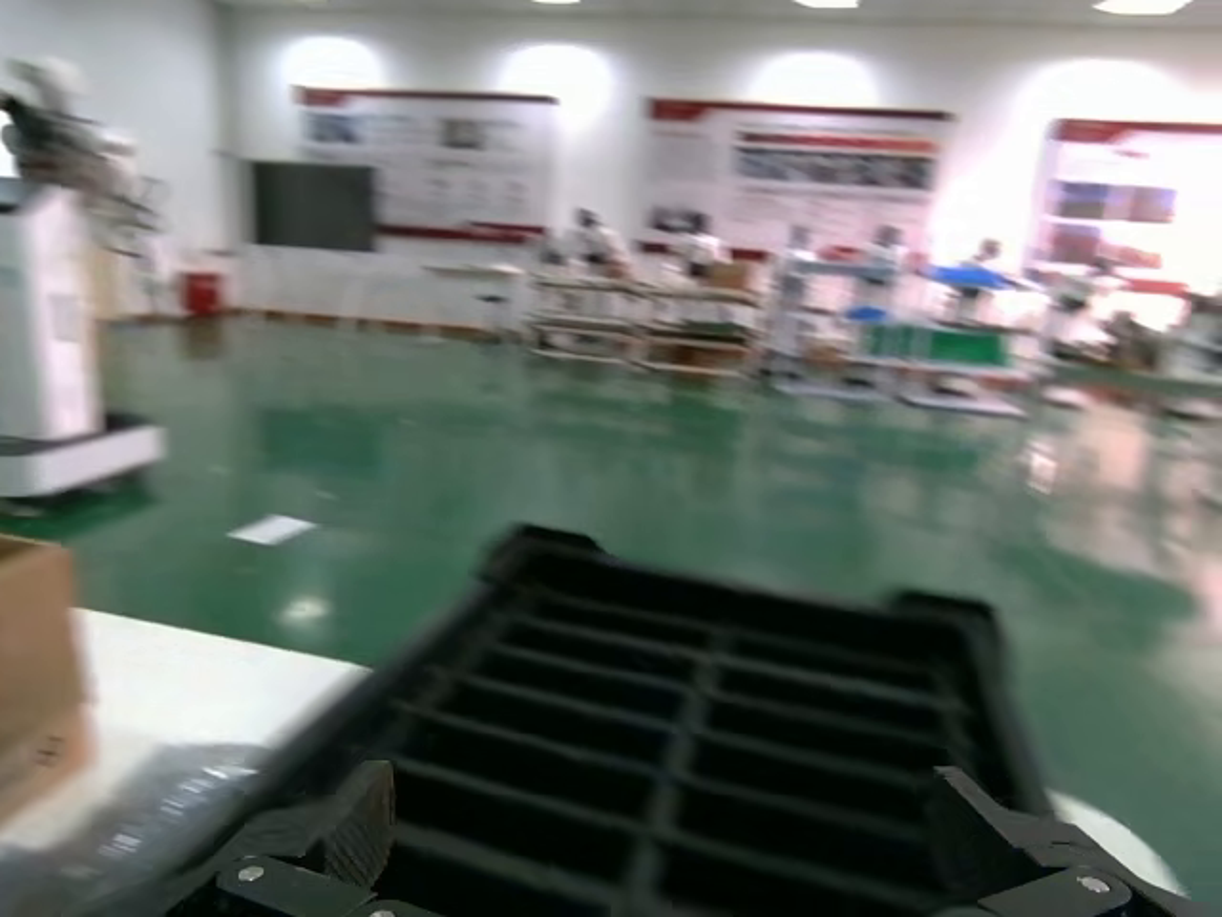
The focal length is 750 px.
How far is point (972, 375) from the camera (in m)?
6.030
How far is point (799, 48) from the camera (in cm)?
622.4
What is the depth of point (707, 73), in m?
6.461
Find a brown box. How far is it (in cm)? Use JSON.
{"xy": [44, 736], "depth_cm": 47.5}
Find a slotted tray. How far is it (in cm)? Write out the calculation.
Position in the image: (617, 736)
Edges: (319, 722), (1012, 722)
Span in pixels = 1012 - 319 = 693 px
Physical span ~ 33.8 cm
Depth = focal length * physical span / span in pixels = 750 * 33.8 / 693 = 36.6 cm
